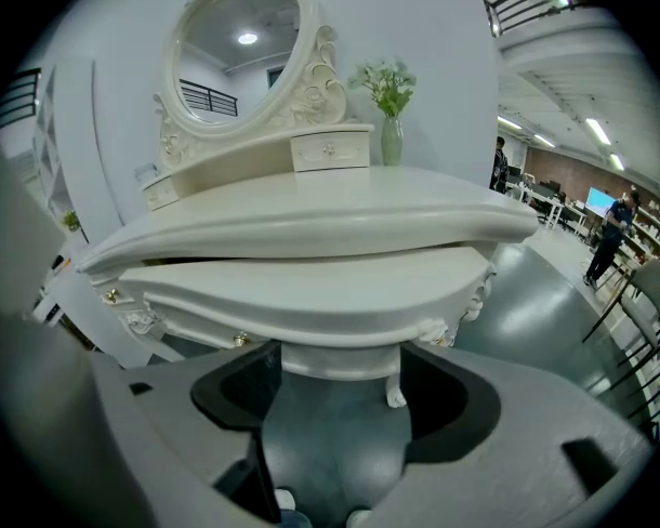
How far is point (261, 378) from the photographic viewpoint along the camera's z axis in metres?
0.067

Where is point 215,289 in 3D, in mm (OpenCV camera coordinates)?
(-74, 17, 92)

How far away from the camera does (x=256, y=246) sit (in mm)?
94

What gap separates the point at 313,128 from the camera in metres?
0.273

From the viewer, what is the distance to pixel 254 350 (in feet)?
0.237

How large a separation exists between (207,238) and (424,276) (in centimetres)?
15.0

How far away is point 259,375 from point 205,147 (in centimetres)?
63.3

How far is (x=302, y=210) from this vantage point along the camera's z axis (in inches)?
3.63

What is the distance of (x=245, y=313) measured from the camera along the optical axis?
8.8 centimetres

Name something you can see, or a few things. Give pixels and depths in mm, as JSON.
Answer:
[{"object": "glossy cream-white drawer", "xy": [311, 298], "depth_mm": 84}]

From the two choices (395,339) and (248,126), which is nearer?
(395,339)

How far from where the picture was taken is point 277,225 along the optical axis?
0.092 metres

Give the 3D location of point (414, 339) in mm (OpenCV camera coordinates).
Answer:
(48, 43, 81)

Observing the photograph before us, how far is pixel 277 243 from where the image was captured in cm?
9.5

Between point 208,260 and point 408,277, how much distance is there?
0.141 metres

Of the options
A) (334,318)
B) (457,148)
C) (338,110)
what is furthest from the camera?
(457,148)

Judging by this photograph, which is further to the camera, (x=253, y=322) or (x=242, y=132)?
(x=242, y=132)

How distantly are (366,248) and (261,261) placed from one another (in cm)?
6.9
